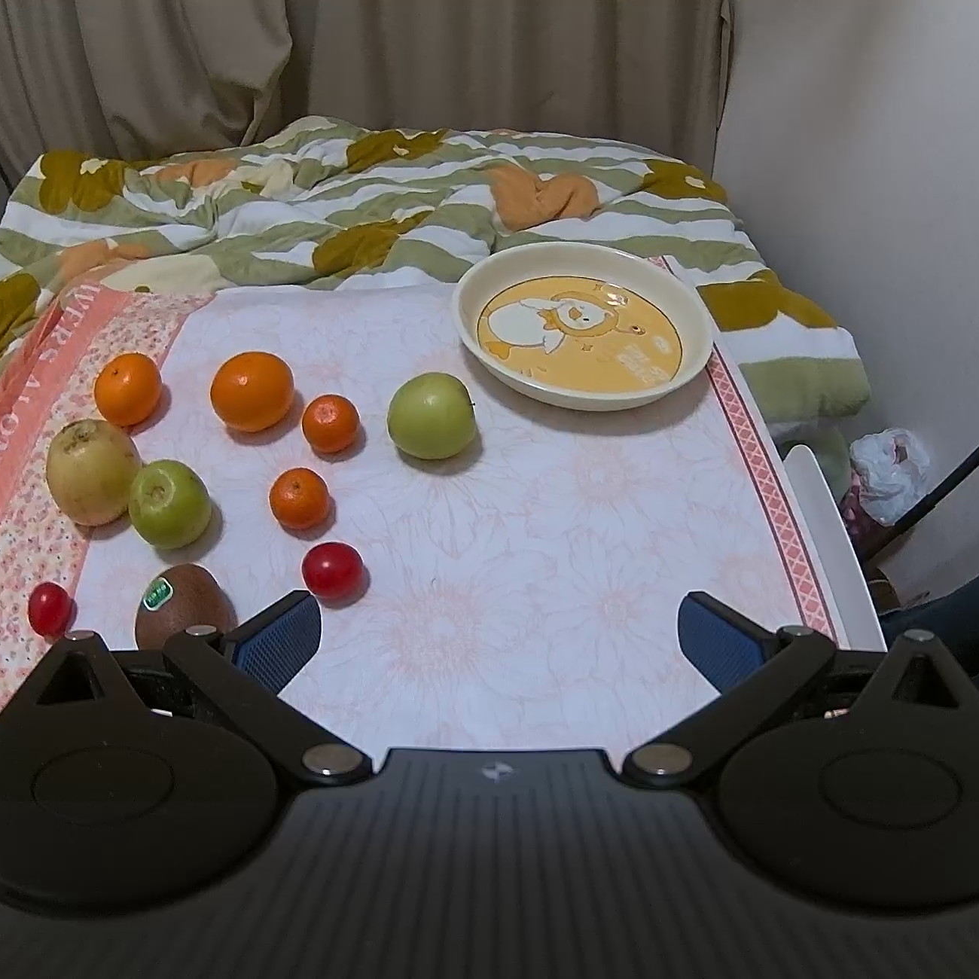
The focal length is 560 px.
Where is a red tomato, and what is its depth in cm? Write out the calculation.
Location: (334, 569)
Endpoints: (333, 542), (333, 601)
Size in the image = 601 − 542 = 59 px
Physical size ≈ 3.1 cm
Distance from the camera = focal length × physical size / size in the image = 560 × 3.1 / 59 = 29.4 cm
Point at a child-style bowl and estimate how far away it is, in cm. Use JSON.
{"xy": [590, 327], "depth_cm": 44.0}
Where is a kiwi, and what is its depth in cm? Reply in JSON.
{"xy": [184, 596], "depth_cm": 25.1}
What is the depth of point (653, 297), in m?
0.460
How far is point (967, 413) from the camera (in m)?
0.582
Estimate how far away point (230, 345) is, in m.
0.431
